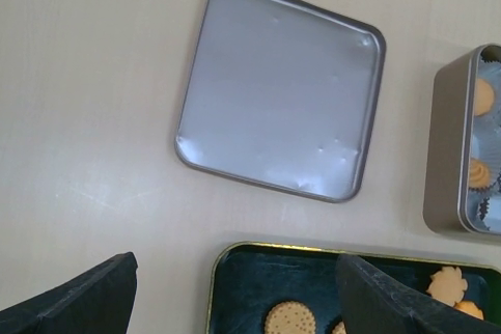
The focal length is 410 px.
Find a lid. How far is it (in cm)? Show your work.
Position in the image: (282, 98)
Endpoints: (191, 68), (373, 111)
Apparent span = √((373 - 191)² + (111 - 68)²) = 187 px
Actual span ≈ 18.5 cm
Depth = focal length × actual span / apparent span = 410 × 18.5 / 187 = 40.6 cm
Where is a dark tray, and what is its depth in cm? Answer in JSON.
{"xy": [256, 276], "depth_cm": 37.8}
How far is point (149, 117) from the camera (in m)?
0.36
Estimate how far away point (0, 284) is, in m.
0.33
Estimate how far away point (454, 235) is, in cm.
42.9
